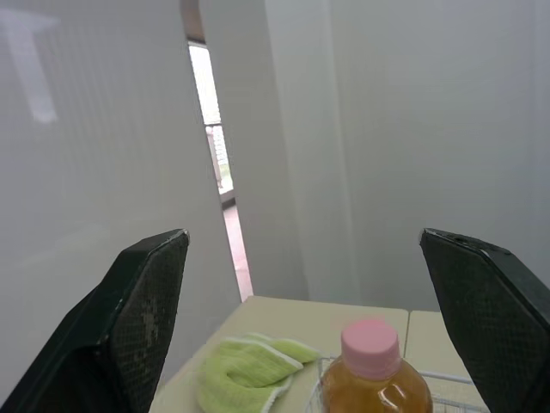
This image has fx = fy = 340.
What's the camera depth reading for the spot at (274, 62) in metres? Round it. Answer in JSON. -> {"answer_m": 0.80}
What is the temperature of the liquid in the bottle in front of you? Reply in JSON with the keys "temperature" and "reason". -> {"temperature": null, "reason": "I can't tell the liquid's temperature from a photo."}
Which would the camera see as farther away: the pink cap at pixel (371, 338) or the spot at (456, 292)? Answer in JSON. -> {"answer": "pink cap at pixel (371, 338)"}
What's the distance to the spot at (266, 152) from the camera position in metres? Round it. Answer in JSON. -> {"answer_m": 0.88}
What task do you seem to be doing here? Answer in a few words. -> Possibly reaching for a bottle.
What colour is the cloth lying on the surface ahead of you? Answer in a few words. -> Light green with white edging.
